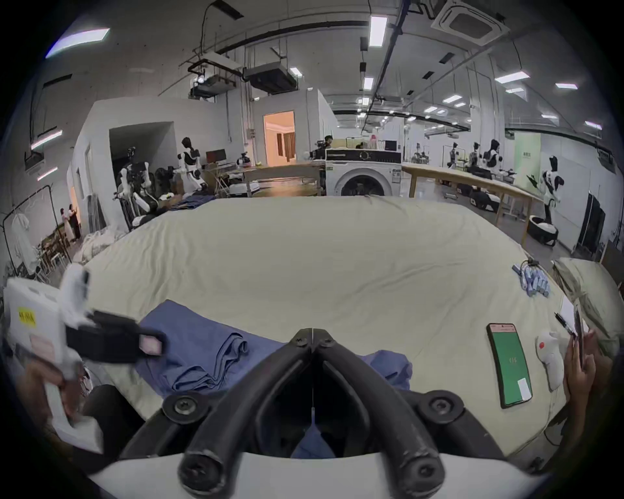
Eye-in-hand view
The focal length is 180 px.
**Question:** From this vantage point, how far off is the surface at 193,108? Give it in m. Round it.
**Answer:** 3.59 meters

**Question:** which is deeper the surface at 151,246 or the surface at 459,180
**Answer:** the surface at 459,180

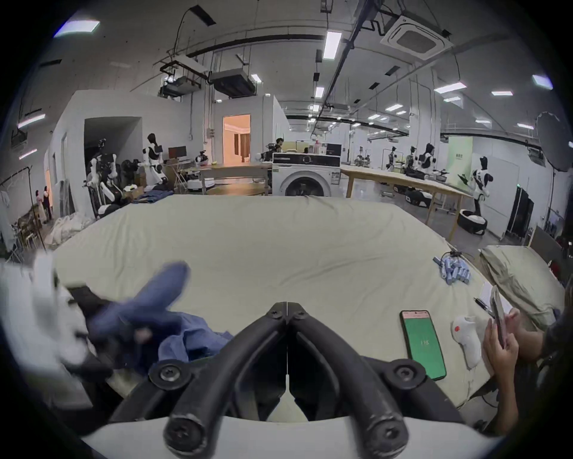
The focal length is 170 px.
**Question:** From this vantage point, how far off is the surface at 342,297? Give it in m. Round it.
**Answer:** 0.33 meters

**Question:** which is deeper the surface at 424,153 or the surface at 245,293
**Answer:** the surface at 424,153

